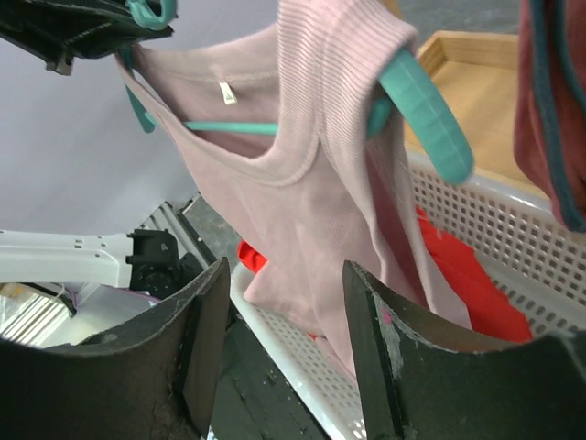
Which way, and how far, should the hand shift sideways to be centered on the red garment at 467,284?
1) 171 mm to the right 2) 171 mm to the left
1) 171 mm to the right
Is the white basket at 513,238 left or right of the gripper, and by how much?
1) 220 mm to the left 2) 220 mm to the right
2) 220 mm to the right
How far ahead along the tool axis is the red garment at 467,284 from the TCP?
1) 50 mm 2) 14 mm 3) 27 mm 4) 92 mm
4) 92 mm
